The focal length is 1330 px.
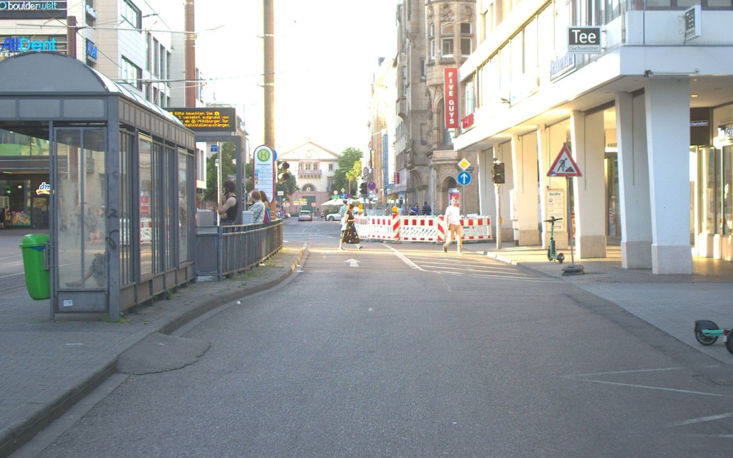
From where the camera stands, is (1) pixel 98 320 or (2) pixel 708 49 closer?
(1) pixel 98 320

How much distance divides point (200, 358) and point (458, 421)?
4134mm

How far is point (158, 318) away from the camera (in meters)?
15.6

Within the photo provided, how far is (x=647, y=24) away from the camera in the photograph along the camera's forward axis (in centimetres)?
2772

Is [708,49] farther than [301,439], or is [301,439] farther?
[708,49]

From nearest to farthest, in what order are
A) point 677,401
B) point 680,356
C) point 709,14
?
point 677,401, point 680,356, point 709,14

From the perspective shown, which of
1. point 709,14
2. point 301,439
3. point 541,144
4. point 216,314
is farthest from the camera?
point 541,144

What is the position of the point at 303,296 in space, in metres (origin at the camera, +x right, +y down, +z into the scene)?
(-1.04, 1.10, 21.73)

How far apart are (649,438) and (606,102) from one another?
89.0ft

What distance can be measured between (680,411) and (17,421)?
5.01 metres

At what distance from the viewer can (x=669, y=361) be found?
1360cm

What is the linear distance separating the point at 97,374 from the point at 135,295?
4686 mm

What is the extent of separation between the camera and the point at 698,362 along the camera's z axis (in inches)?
540

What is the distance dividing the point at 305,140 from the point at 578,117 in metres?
10.6

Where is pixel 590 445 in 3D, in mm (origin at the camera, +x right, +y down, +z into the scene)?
(1451, 1399, 8611)

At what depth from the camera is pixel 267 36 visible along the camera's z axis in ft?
153

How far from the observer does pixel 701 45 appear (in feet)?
90.4

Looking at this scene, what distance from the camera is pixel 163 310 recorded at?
55.3 feet

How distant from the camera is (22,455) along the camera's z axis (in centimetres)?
802

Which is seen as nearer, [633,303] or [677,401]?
[677,401]

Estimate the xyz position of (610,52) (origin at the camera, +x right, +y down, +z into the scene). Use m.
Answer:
(5.52, -3.96, 29.90)

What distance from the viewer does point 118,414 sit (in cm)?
944

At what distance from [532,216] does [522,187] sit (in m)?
6.06
